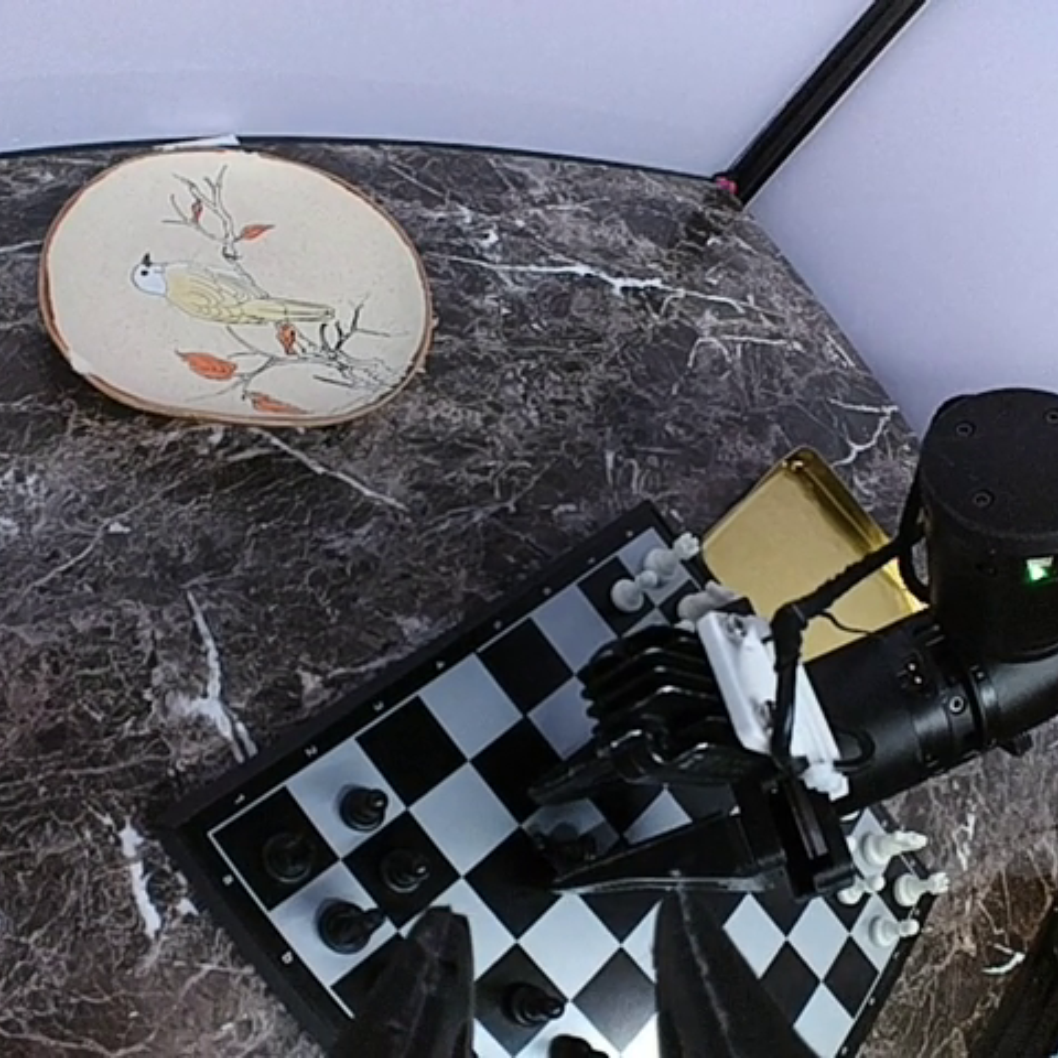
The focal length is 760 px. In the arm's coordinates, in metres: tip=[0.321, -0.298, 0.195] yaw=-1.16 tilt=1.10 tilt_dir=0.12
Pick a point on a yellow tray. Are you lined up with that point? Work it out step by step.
Yellow tray: at (799, 527)
Where the gripper would land, going straight down: (315, 956)
Offset right in the image ≈ 0.274 m
Offset up in the image ≈ 0.263 m
Image right, in the arm's axes = (cos(yaw), sin(yaw)) = (cos(-1.16), sin(-1.16)) = (0.399, -0.917)
Image up, in the arm's axes = (-sin(yaw), cos(yaw)) = (0.917, 0.399)
Move = offset right × image right + offset up × image up = 0.274 × (0.399, -0.917) + 0.263 × (0.917, 0.399) = (0.350, -0.146) m
Target = tip + move = (0.321, -0.298) + (0.350, -0.146) = (0.671, -0.444) m
Length of the move = √(0.350² + (-0.146)²) = 0.379 m
Lined up (within 0.02 m)? 0.379 ≥ 0.02, so no
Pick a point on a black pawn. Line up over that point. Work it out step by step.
Black pawn: at (349, 926)
Where the gripper would land, going straight down: (315, 956)
Offset right in the image ≈ 0.010 m
Offset up in the image ≈ 0.011 m
Image right, in the arm's axes = (cos(yaw), sin(yaw)) = (cos(-1.16), sin(-1.16)) = (0.399, -0.917)
Image up, in the arm's axes = (-sin(yaw), cos(yaw)) = (0.917, 0.399)
Move = offset right × image right + offset up × image up = 0.010 × (0.399, -0.917) + 0.011 × (0.917, 0.399) = (0.014, -0.005) m
Target = tip + move = (0.321, -0.298) + (0.014, -0.005) = (0.335, -0.303) m
Length of the move = √(0.014² + (-0.005)²) = 0.015 m
Lined up already (within 0.02 m)? 0.015 < 0.02, so yes
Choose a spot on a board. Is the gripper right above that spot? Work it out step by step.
Board: at (461, 728)
Where the gripper would land, going straight down: (315, 956)
Offset right in the image ≈ 0.048 m
Offset up in the image ≈ 0.091 m
Image right, in the arm's axes = (cos(yaw), sin(yaw)) = (cos(-1.16), sin(-1.16)) = (0.399, -0.917)
Image up, in the arm's axes = (-sin(yaw), cos(yaw)) = (0.917, 0.399)
Move = offset right × image right + offset up × image up = 0.048 × (0.399, -0.917) + 0.091 × (0.917, 0.399) = (0.103, -0.008) m
Target = tip + move = (0.321, -0.298) + (0.103, -0.008) = (0.424, -0.306) m
Length of the move = √(0.103² + (-0.008)²) = 0.103 m
Lined up (within 0.02 m)? 0.103 ≥ 0.02, so no
